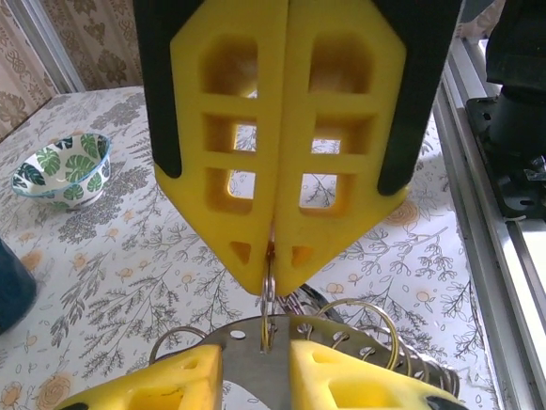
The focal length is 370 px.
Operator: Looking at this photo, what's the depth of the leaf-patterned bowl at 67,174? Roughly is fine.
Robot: 49cm
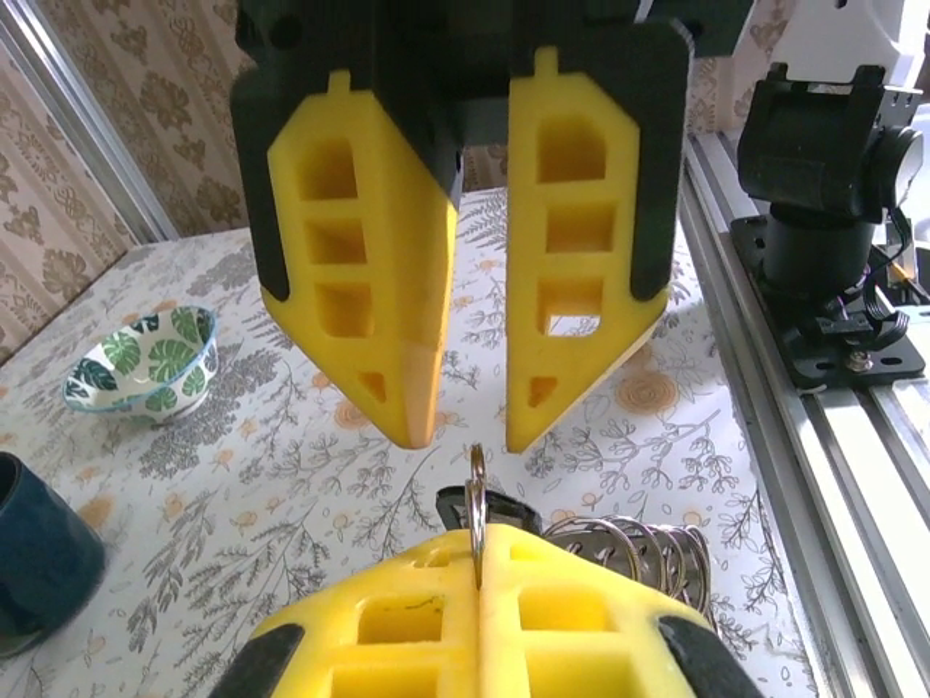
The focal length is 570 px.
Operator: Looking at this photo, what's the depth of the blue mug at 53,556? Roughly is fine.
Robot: 32cm
